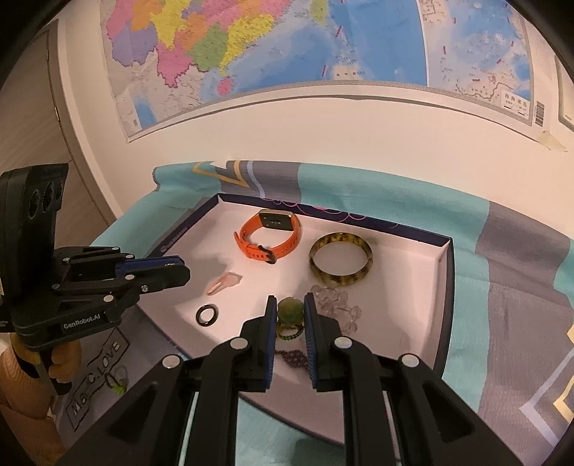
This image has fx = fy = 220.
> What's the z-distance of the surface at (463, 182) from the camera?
18.9 centimetres.
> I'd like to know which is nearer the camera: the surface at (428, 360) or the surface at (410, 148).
The surface at (428, 360).
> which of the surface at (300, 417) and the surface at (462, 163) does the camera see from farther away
The surface at (462, 163).
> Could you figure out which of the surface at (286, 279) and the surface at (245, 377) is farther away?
The surface at (286, 279).
